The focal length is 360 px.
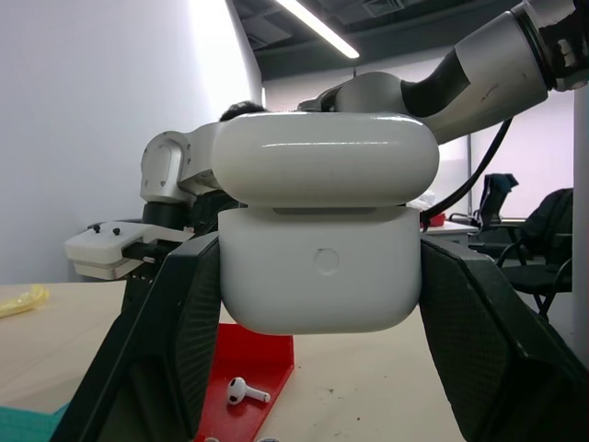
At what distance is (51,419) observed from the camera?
0.748 feet

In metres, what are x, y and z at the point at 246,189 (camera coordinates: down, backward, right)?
(-0.007, -0.081, -0.011)

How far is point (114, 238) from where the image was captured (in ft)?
0.767

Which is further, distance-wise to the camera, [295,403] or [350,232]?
[295,403]

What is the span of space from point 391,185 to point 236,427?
0.245 metres

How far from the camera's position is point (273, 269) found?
0.280 feet

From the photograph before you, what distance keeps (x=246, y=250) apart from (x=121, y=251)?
17.3 cm

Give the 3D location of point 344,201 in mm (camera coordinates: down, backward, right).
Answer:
(-5, -82, 11)

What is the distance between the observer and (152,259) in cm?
23.9

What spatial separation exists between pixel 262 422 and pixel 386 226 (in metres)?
0.239

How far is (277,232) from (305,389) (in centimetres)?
27.8

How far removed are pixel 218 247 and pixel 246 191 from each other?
1.8 centimetres

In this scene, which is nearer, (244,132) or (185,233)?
(244,132)

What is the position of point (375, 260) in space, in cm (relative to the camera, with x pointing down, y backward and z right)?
(0.9, -8.5, 1.9)

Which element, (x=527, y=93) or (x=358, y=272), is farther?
(x=527, y=93)

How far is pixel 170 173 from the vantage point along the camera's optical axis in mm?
298

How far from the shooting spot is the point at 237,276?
0.088 m

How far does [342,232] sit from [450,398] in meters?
0.042

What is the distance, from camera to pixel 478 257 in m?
0.076

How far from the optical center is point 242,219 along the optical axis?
0.089m

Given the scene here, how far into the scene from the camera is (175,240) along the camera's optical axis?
10.28 inches
